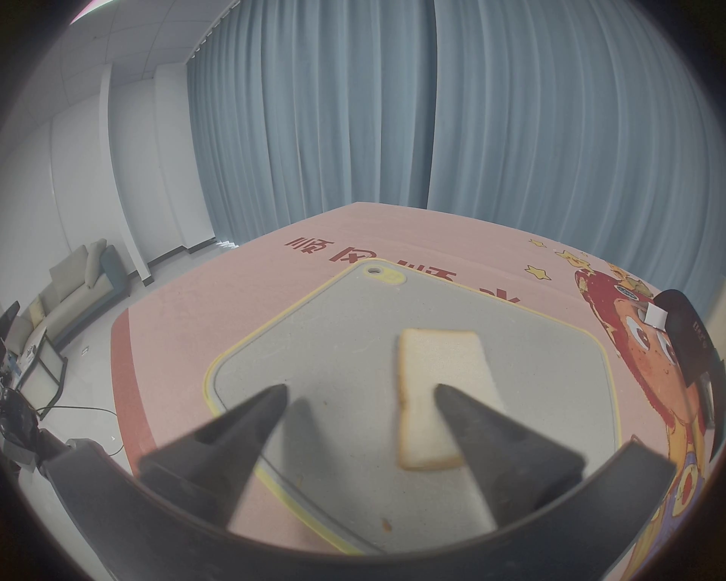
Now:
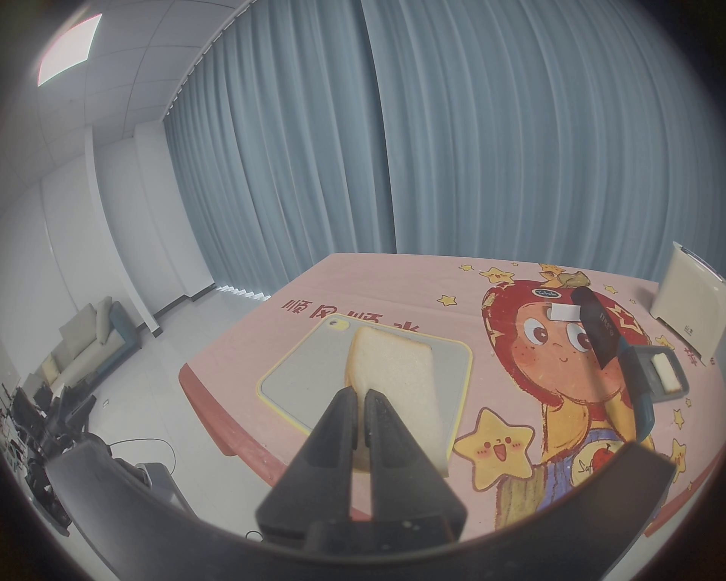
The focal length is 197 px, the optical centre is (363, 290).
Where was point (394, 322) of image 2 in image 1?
[480, 287]
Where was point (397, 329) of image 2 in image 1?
[490, 297]
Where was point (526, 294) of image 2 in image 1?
[612, 289]
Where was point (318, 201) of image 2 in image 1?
[343, 156]
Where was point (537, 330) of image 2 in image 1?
[639, 332]
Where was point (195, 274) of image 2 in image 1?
[196, 225]
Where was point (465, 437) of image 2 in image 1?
out of view
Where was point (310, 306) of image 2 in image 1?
[331, 247]
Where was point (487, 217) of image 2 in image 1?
[533, 206]
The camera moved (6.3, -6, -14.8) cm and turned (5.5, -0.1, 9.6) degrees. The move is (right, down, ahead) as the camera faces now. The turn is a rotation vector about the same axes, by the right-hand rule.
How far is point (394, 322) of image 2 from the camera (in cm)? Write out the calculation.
In image 1: (480, 287)
Lens distortion: too large to triangulate
Depth: about 32.5 cm
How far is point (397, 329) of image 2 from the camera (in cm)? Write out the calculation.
In image 1: (490, 297)
Lens distortion: too large to triangulate
Depth: about 30.3 cm
